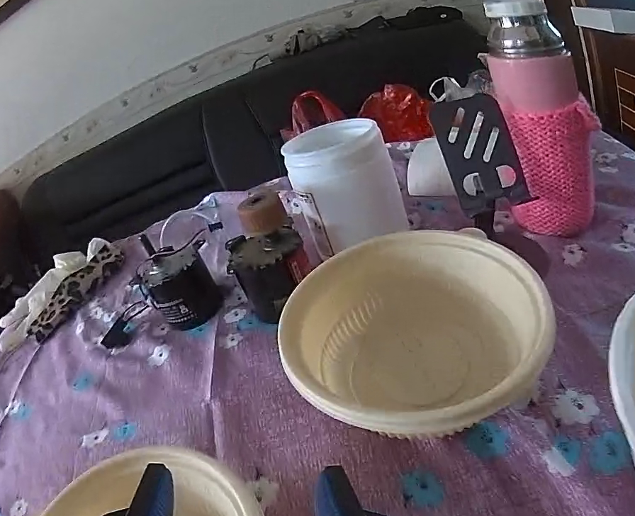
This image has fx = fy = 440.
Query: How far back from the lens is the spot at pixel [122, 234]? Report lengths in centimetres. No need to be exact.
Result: 144 centimetres
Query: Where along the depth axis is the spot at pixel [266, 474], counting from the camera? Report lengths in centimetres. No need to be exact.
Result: 22 centimetres
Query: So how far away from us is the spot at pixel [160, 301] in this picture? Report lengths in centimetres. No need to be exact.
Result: 36 centimetres
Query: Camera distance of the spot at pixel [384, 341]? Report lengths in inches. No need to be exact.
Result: 11 inches
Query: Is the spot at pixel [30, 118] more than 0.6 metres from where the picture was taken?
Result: yes
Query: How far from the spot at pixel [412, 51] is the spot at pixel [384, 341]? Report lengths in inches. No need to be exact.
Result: 50 inches
